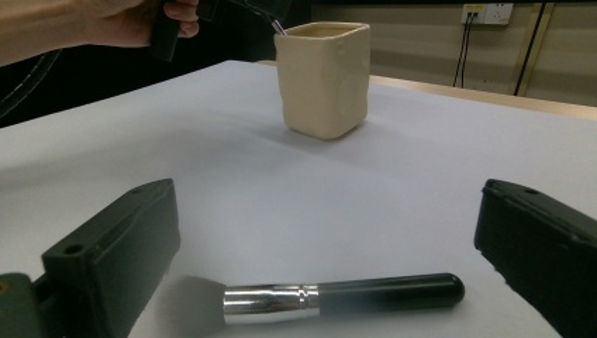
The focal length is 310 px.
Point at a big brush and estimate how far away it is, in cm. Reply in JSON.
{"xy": [338, 297], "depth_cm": 16.4}
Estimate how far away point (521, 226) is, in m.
0.074
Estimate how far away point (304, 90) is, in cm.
31.4
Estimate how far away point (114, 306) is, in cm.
6.0
